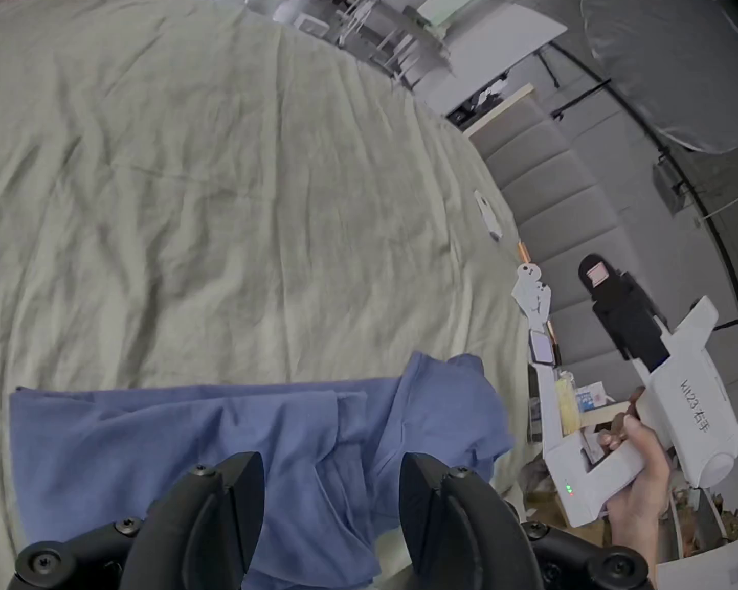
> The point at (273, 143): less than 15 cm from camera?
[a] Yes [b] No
b
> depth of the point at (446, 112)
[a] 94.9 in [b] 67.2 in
a
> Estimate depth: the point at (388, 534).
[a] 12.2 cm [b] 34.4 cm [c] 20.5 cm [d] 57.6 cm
c
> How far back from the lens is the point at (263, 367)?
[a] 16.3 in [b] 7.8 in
b
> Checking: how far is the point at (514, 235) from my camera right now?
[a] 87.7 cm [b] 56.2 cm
a
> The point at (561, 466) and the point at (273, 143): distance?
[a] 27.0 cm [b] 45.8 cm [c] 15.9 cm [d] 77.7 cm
b
